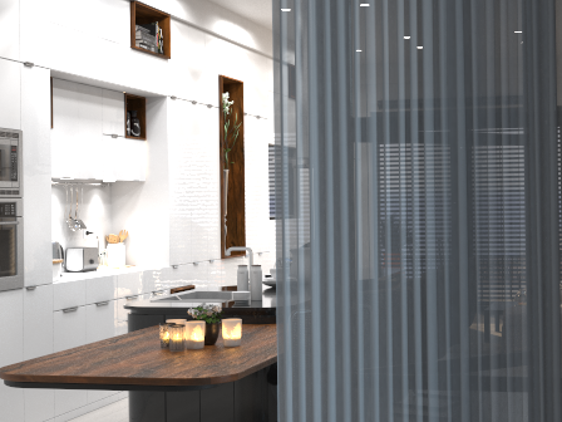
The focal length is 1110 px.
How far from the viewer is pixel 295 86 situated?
1989mm

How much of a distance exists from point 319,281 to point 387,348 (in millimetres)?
169

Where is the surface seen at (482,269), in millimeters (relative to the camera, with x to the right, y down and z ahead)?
(348, 101, 1906)

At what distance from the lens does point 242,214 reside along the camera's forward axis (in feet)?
36.9

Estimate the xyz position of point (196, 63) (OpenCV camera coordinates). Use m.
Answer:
(-0.76, -1.33, 10.10)

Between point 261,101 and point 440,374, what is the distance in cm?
1007

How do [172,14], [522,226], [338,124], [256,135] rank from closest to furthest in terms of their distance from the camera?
[522,226] < [338,124] < [172,14] < [256,135]

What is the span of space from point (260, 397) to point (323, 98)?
445 cm

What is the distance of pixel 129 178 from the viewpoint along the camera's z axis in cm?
924

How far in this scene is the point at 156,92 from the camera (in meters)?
9.24

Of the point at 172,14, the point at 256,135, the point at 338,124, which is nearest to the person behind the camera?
the point at 338,124

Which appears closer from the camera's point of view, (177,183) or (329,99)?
(329,99)

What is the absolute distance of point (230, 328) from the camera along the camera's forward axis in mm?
5259

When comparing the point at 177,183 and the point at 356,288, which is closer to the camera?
the point at 356,288

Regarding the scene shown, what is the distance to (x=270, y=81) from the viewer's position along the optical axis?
1219 cm

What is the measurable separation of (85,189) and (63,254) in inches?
35.1

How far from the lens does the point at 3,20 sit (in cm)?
702

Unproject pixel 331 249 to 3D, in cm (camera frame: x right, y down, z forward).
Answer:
(9, 7, 197)

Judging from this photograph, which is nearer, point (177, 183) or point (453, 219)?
point (453, 219)

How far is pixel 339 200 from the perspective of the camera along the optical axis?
199 centimetres

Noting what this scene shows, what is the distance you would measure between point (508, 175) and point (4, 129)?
555 centimetres

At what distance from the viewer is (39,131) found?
7.43m

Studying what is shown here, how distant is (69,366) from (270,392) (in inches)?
69.6
